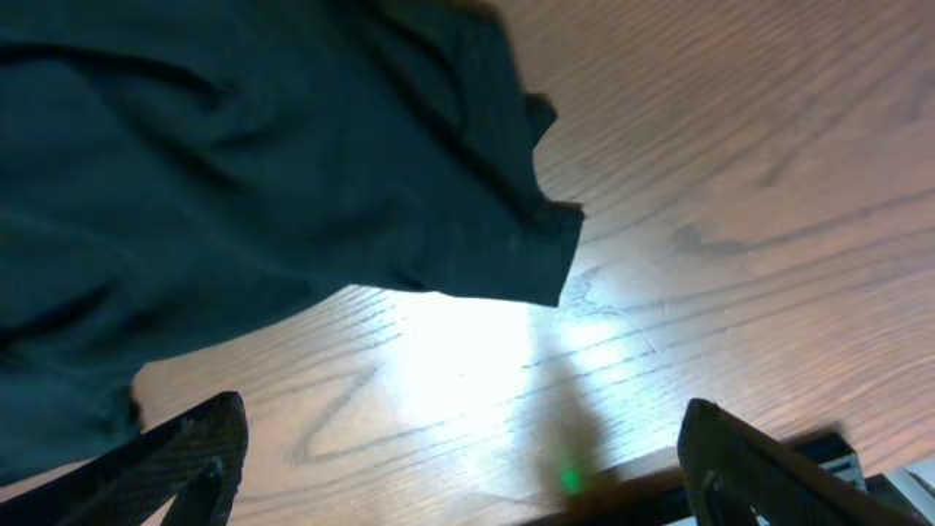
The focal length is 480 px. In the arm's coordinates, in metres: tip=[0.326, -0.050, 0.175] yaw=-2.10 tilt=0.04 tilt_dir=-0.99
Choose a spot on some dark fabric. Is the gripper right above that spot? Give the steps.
Dark fabric: at (268, 148)
Going straight down, the gripper lands at: (458, 196)
Gap right in the picture ~ -0.105 m
Gap up in the picture ~ 0.028 m
Picture right, in the arm's axes = (cos(yaw), sin(yaw)) = (cos(-2.10), sin(-2.10)) = (-0.505, -0.863)
Picture up, in the arm's axes = (-sin(yaw), cos(yaw)) = (0.863, -0.505)
Move = gap right * picture right + gap up * picture up = -0.105 * (-0.505, -0.863) + 0.028 * (0.863, -0.505) = (0.077, 0.076) m
Target = tip + move = (0.326, -0.050) + (0.077, 0.076) = (0.403, 0.026) m
Distance to move = sqrt(0.077**2 + 0.076**2) = 0.108 m
Lined up (within 0.02 m)? 0.108 >= 0.02, so no
